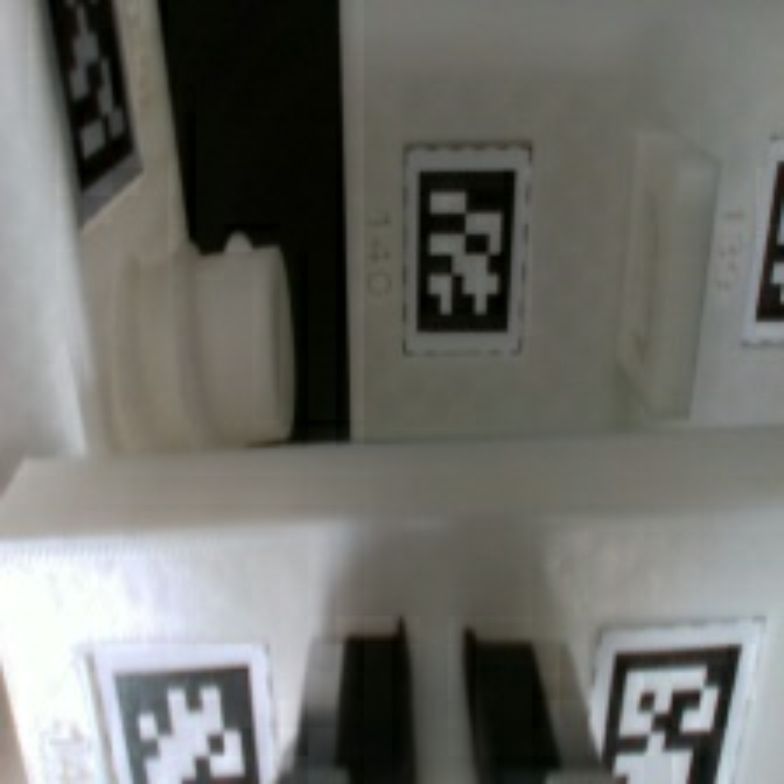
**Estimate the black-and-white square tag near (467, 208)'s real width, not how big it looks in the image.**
Around 2.4 centimeters

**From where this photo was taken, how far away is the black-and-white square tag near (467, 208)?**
Around 11.3 centimeters

